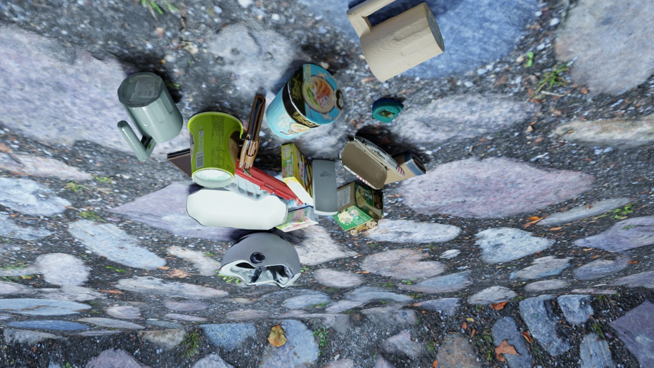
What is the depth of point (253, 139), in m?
0.882
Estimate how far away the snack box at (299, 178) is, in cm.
107.4
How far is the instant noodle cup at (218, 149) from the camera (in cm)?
93.2
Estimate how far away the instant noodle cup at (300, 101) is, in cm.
83.6
